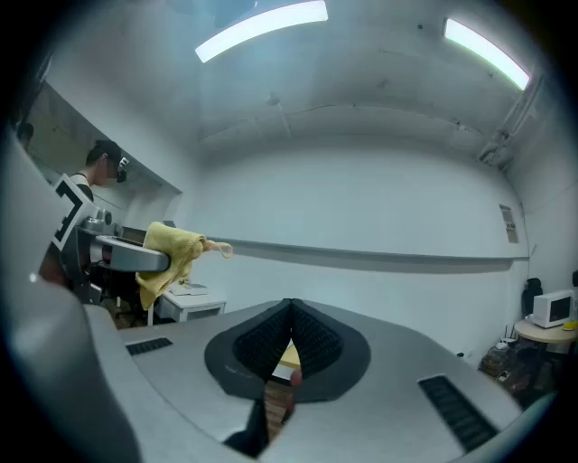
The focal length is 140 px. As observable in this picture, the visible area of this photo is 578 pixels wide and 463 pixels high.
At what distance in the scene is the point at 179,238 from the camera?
152 mm

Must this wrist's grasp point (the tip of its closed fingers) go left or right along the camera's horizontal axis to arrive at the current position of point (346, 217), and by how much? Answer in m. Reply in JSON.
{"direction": "right", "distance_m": 0.534}

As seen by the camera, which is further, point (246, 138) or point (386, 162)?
point (246, 138)

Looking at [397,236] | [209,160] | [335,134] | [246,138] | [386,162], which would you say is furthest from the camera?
[209,160]

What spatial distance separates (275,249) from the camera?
1478 mm

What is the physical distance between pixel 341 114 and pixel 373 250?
173.2 cm

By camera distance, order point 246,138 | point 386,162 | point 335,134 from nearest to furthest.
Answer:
point 386,162, point 335,134, point 246,138

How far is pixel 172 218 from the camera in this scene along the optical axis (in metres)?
1.753

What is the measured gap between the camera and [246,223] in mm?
1500

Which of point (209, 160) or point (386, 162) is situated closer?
point (386, 162)

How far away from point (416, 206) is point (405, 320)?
3.593ft

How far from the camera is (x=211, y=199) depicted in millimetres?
1839

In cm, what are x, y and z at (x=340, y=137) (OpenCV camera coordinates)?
(69.5, -132.7, 162.5)

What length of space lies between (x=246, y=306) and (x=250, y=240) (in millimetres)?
730

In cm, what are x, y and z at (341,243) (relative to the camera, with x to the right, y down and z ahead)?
(45.3, 10.6, 115.5)

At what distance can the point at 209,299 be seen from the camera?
1312 millimetres

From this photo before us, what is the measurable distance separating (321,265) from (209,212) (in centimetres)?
163.5

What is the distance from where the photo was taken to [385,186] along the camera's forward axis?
1.223 metres

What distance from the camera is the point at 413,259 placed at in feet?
3.450

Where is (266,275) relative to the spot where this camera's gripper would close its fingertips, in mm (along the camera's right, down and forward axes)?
(-244, 413, 1296)

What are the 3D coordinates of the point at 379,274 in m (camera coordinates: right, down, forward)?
(0.832, 0.399, 1.108)

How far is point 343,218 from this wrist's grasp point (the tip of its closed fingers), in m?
1.246

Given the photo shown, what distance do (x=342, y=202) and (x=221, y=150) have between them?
7.947 feet

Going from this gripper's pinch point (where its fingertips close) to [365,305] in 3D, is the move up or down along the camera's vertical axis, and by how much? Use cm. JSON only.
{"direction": "down", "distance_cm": 61.0}

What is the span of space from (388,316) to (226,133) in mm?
3274

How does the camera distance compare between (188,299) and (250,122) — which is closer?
(188,299)

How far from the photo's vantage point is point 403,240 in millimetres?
1009
